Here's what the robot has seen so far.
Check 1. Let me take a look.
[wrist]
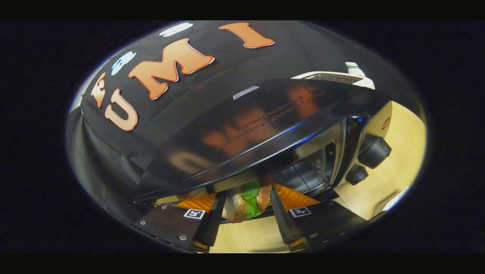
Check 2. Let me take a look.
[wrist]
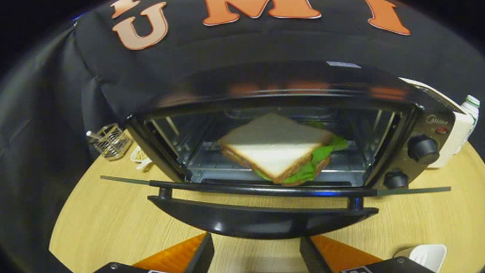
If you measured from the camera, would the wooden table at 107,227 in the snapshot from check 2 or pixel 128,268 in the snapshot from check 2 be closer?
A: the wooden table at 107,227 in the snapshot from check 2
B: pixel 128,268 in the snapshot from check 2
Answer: B
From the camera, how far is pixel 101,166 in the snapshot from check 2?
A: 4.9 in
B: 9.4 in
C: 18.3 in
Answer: C
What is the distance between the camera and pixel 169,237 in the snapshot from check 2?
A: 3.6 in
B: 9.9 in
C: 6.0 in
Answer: B
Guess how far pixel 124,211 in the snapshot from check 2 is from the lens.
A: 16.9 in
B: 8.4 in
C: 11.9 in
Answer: C
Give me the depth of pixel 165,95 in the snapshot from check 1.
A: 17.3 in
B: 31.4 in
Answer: A
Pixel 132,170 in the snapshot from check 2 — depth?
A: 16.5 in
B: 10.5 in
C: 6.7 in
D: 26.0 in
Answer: A
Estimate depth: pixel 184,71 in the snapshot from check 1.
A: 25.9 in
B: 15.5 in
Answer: B
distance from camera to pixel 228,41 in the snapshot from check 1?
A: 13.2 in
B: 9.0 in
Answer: A
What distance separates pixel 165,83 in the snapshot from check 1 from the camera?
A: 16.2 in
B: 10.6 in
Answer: A
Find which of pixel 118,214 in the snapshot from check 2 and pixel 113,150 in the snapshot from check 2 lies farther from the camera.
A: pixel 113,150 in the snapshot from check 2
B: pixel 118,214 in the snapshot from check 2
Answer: A
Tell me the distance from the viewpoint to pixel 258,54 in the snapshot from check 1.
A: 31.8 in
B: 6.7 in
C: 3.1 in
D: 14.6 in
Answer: D
